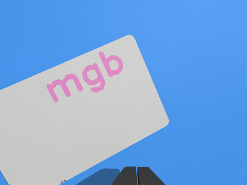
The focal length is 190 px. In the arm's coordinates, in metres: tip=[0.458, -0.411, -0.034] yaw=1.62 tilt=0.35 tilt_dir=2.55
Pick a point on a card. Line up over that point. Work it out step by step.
Card: pixel (77, 115)
Spot straight below the gripper: (128, 156)
Error right in the image ≈ -0.028 m
Error up in the image ≈ 0.023 m
Image right, in the arm's axes = (cos(yaw), sin(yaw)) = (cos(1.62), sin(1.62)) = (-0.049, 0.999)
Image up, in the arm's axes = (-sin(yaw), cos(yaw)) = (-0.999, -0.049)
Move = error right × image right + error up × image up = -0.028 × (-0.049, 0.999) + 0.023 × (-0.999, -0.049) = (-0.022, -0.029) m
Target = tip + move = (0.458, -0.411) + (-0.022, -0.029) = (0.436, -0.440) m
Distance to move = √((-0.022)² + (-0.029)²) = 0.036 m
Lined up before moving (within 0.02 m)? 0.036 ≥ 0.02, so no
